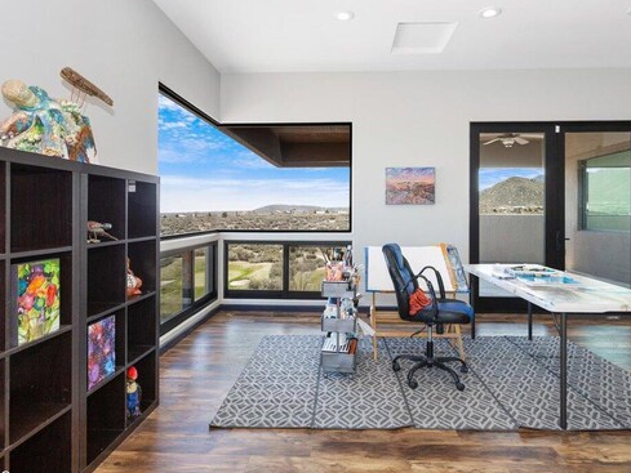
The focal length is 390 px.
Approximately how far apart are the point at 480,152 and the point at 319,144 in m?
2.14

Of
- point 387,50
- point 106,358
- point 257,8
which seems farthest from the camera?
point 387,50

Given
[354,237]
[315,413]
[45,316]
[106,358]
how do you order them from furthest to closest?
[354,237] > [315,413] > [106,358] > [45,316]

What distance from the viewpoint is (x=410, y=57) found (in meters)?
4.45

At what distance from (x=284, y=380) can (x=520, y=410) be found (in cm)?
170

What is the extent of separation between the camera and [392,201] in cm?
497

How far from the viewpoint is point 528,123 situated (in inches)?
193

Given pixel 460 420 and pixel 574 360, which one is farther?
pixel 574 360

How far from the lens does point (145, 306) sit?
8.92ft

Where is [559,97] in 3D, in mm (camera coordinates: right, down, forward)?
(3072, -1753, 4782)

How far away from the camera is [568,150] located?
16.1ft

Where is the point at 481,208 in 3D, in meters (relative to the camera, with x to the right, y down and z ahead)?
(2.17, -0.37, 5.01)

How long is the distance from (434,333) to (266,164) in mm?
3181

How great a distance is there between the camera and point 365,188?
501 centimetres

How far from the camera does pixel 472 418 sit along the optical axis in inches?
99.7

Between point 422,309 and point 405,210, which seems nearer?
point 422,309

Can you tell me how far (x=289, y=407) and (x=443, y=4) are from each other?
3442 millimetres

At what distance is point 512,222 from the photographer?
198 inches

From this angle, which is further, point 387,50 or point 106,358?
point 387,50

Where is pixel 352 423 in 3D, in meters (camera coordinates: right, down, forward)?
(0.24, 1.18, 2.51)

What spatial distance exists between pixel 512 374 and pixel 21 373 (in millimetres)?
3314

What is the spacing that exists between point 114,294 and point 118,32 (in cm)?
189

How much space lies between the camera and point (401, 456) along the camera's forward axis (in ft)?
7.14
